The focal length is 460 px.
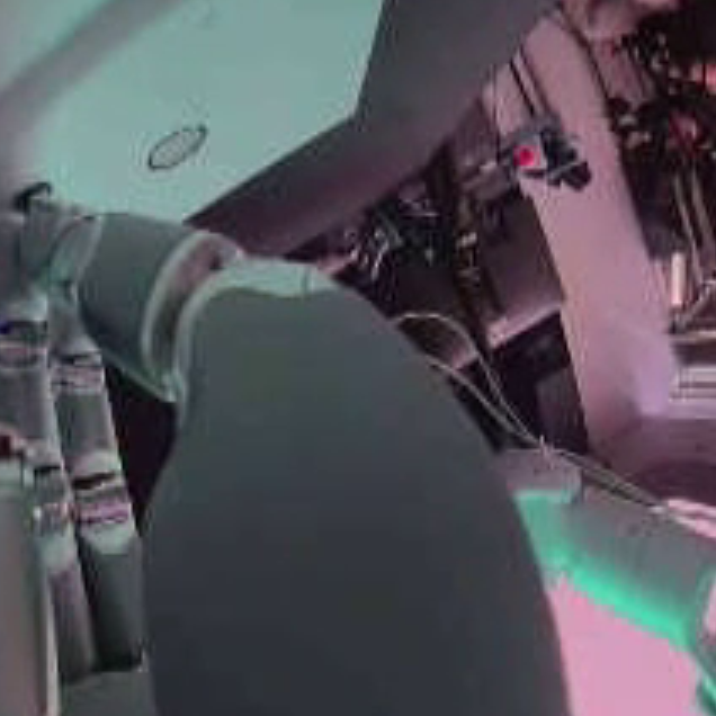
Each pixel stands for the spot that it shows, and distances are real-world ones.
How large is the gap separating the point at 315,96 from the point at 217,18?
0.312ft

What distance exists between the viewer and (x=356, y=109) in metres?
0.243

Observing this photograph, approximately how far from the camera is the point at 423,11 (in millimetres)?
178

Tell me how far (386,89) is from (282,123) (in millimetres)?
76

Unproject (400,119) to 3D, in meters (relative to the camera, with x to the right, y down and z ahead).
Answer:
(0.037, -0.133, 0.318)

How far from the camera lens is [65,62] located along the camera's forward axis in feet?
0.242

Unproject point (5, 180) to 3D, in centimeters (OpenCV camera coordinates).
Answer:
(-8.4, -3.9, 8.6)

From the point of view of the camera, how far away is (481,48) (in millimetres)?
265

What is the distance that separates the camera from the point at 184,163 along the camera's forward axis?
15.7 centimetres

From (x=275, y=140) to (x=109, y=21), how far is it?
5.26 inches

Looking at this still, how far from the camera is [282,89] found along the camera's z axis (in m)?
0.163

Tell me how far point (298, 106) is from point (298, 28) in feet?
0.184

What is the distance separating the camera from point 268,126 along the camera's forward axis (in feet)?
0.616

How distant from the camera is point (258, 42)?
0.124 meters

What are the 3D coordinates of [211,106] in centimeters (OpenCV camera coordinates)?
(-4.3, -6.7, 13.6)

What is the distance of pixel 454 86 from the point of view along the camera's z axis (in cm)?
31.4
